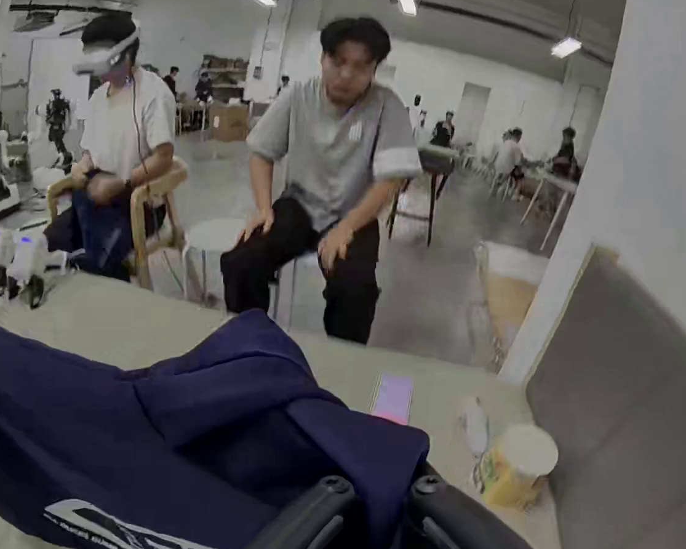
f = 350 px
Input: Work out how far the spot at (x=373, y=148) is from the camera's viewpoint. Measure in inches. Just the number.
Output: 38.8
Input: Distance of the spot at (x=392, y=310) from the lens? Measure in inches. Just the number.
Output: 78.0
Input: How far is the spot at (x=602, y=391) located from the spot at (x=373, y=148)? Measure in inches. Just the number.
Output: 33.3
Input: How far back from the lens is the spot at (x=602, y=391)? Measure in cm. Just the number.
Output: 42.3
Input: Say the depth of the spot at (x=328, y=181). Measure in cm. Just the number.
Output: 107.0
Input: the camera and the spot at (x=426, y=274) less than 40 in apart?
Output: no
